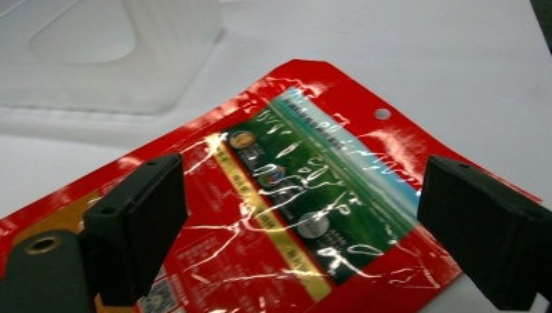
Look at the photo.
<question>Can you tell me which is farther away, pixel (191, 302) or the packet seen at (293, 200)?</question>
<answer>the packet seen at (293, 200)</answer>
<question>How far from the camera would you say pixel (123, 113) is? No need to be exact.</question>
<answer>23 cm</answer>
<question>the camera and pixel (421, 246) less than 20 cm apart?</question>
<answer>yes</answer>
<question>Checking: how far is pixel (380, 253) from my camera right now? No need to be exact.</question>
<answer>13 cm</answer>
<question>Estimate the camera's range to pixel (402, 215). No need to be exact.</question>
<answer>13 cm</answer>
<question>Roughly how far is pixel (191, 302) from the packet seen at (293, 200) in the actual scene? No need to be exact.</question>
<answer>6 cm</answer>
